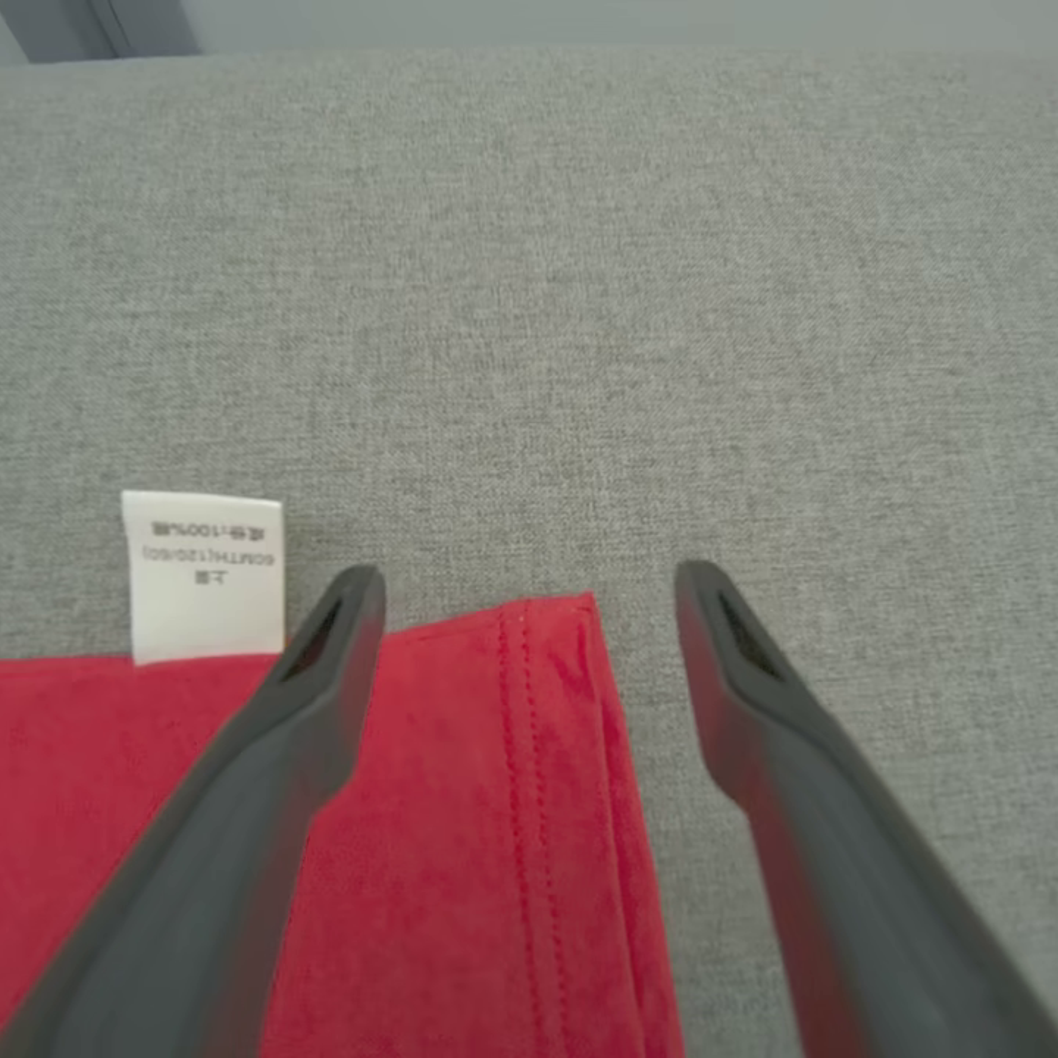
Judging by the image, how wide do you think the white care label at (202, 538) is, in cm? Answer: Approximately 2.6cm.
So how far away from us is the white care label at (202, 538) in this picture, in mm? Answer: About 129mm.
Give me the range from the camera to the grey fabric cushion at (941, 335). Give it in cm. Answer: Somewhere near 17.6cm.
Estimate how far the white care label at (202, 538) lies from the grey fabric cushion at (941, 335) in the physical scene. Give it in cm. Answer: Around 17.5cm, point to point.
